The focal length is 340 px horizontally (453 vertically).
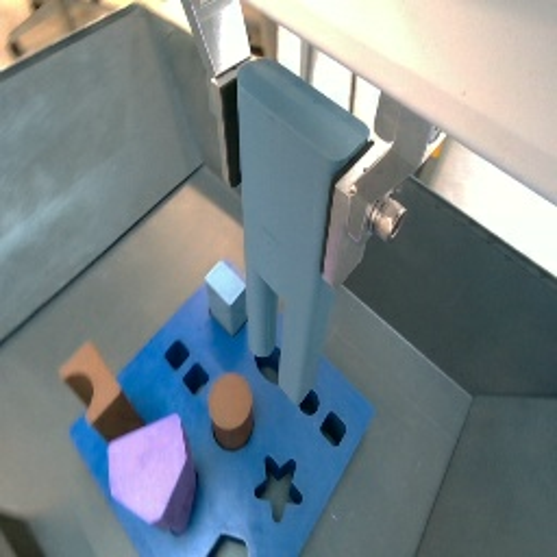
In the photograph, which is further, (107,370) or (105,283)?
(105,283)

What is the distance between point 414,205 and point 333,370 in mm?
169

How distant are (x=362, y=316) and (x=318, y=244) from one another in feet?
1.192

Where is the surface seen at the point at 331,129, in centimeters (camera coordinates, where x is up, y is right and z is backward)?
(3.7, 2.0, -11.1)

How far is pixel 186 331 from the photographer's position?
397 mm

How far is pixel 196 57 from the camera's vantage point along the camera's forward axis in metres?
0.508

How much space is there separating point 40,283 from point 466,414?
22.39 inches

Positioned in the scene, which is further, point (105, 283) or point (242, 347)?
point (105, 283)

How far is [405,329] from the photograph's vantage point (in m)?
0.454

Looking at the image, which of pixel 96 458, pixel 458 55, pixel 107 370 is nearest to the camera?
pixel 458 55

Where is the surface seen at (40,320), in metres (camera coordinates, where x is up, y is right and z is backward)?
(-0.043, -0.311, -0.451)

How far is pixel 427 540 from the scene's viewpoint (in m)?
0.347

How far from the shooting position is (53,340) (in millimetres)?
440

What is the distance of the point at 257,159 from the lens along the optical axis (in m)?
0.136

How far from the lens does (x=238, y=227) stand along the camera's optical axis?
53.6 cm

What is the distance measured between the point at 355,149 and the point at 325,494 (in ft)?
0.950

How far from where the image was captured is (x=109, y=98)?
1.669 feet

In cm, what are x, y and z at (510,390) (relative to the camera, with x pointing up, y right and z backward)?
(-9.8, 27.7, -39.2)

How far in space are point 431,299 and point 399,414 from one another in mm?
113

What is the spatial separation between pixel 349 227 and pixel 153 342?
1.078ft

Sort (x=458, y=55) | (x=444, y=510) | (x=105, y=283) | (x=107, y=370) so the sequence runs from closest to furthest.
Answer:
1. (x=458, y=55)
2. (x=107, y=370)
3. (x=444, y=510)
4. (x=105, y=283)

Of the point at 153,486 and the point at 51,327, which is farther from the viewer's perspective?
the point at 51,327

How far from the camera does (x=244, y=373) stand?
0.377 m
